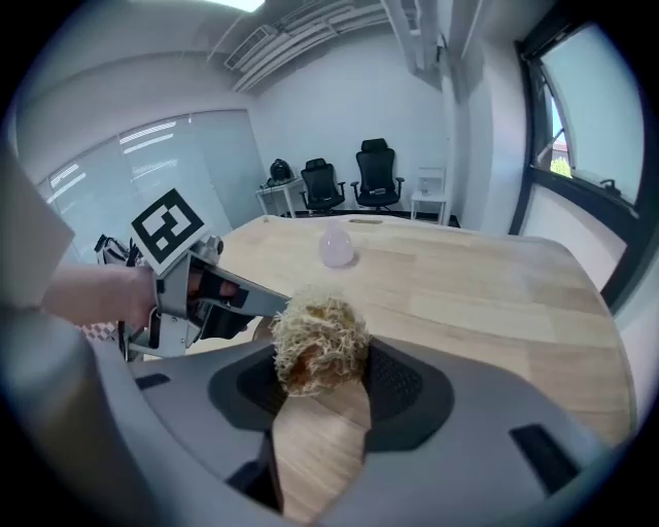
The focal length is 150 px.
If I'm looking through this camera, how far away is point 388,235 in millimetres?
402 millimetres.
farther from camera: point 377,126 or the straw-coloured loofah scrubber seen at 313,344?
Point 377,126.
Compute the depth of point 242,284 in camera coordinates. [millimetres]
134 millimetres.
Let me check the distance from point 431,280 to the straw-coloured loofah scrubber seen at 313,344. [millimetres]
259 millimetres.
What's the camera depth reading for point 431,280 in millimetres?
244 millimetres.
Is the distance from the camera to point 293,198 smaller than the distance from the camera to point 197,261? Write 1 for yes and 0 for no.
0
In this photo, does point 303,130 lie less than 1000 millimetres from the point the shot was taken from? Write 1 for yes and 0 for no.
0
Distance, point 242,284 to point 388,235 in millimetres?
373 millimetres.
